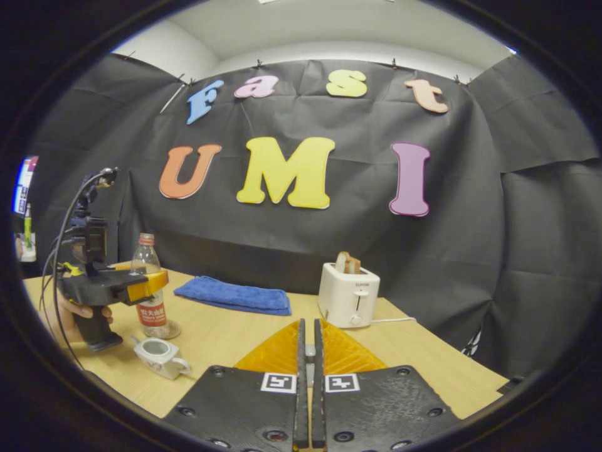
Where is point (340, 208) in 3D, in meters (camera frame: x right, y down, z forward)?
(0.131, -0.069, 0.668)

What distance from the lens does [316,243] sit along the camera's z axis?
678 millimetres

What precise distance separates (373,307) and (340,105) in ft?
2.855

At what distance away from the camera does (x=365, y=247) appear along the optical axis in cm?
65.3

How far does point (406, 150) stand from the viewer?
61.3 centimetres

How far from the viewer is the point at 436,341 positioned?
0.324 m

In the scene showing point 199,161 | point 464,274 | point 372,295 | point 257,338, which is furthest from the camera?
point 199,161

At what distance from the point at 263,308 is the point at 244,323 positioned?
9.0 centimetres

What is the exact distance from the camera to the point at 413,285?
60.0cm

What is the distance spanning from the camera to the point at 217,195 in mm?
752

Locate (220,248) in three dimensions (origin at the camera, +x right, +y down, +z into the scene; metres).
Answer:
(-0.307, 0.094, 0.723)

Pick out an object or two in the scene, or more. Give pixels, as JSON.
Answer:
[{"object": "teapot", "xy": [157, 353]}]

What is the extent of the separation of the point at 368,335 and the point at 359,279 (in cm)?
16.6

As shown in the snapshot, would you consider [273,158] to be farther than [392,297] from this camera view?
Yes

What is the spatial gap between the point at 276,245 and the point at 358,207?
315 millimetres

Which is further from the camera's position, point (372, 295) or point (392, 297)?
point (392, 297)

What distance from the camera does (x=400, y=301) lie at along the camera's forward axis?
2.023ft

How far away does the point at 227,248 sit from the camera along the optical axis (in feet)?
2.360
